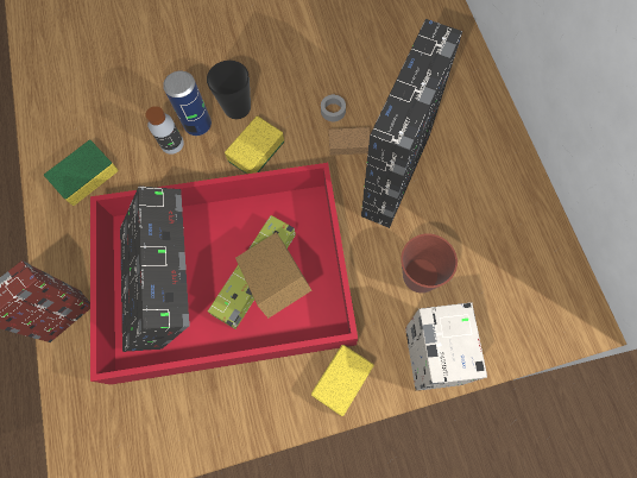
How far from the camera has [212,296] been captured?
907 millimetres

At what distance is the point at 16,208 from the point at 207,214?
1.018 metres

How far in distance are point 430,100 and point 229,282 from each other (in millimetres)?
427

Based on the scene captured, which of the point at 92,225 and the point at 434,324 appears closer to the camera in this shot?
the point at 434,324

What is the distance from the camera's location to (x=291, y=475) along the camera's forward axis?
1.388m

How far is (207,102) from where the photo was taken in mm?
1036

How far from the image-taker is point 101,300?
85.8 cm

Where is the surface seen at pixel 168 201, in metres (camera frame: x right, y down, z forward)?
(-0.224, -0.056, 0.800)

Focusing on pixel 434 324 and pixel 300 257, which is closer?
pixel 434 324

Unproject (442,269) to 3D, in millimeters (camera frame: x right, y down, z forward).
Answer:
(206, 50, 877)

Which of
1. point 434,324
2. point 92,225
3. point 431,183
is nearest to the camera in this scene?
point 434,324

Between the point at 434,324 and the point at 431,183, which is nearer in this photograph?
the point at 434,324

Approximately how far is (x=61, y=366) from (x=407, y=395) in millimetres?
561

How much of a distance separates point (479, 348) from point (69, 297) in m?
0.617

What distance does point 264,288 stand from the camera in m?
0.789

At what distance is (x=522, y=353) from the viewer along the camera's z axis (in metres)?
0.860

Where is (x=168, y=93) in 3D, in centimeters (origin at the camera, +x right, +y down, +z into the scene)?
(-25.1, -24.3, 89.1)

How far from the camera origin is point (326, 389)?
0.816m

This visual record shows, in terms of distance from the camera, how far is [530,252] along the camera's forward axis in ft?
3.001

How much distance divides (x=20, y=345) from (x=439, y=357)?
1296 millimetres

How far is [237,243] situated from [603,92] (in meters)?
0.622

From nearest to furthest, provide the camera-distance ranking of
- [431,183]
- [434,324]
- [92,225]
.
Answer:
[434,324] < [92,225] < [431,183]

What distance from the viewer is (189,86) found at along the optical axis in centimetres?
89.1
